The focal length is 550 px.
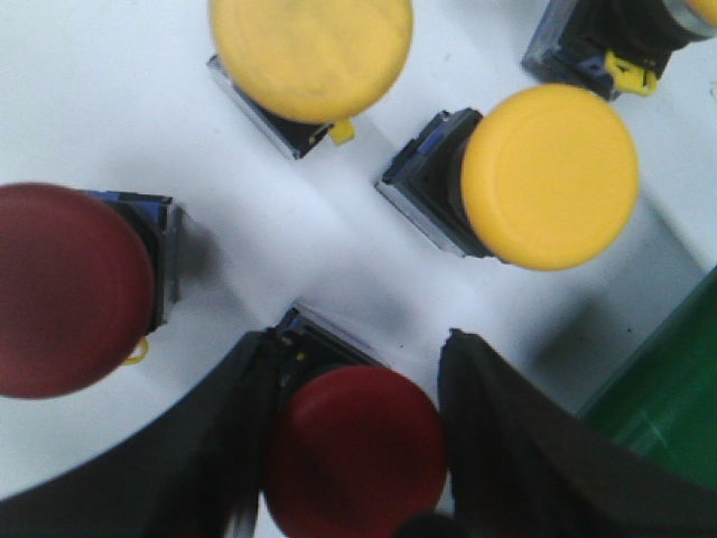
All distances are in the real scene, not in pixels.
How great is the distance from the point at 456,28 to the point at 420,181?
0.067 meters

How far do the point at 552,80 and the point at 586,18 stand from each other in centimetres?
3.0

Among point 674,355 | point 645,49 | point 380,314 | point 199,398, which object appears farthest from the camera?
point 380,314

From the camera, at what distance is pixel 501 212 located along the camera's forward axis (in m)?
0.110

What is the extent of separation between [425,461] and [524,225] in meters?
0.051

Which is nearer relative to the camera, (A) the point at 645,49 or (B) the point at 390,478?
(B) the point at 390,478

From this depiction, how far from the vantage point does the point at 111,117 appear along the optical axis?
16.4cm

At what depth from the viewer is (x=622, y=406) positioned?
132mm

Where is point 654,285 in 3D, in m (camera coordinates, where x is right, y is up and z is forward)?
(0.109, -0.015, 0.204)

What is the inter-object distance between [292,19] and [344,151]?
3.16 inches

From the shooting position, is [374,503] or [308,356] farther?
[308,356]

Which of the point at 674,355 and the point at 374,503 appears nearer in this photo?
the point at 374,503

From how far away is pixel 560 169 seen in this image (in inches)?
4.39

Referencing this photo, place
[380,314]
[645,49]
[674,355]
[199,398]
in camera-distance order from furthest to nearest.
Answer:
[380,314] → [645,49] → [674,355] → [199,398]

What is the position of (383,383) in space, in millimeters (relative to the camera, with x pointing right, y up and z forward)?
(5, -28, 109)

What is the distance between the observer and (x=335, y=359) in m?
0.150

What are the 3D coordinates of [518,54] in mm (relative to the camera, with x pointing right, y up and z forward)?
(54, 65, 188)

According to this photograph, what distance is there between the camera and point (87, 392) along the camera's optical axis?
0.168 meters

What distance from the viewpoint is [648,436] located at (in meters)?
0.128

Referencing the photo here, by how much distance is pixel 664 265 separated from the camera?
0.669 feet

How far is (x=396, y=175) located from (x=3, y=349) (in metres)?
0.107

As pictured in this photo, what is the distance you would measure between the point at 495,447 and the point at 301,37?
0.257ft

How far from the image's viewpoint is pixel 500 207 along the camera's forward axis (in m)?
0.110
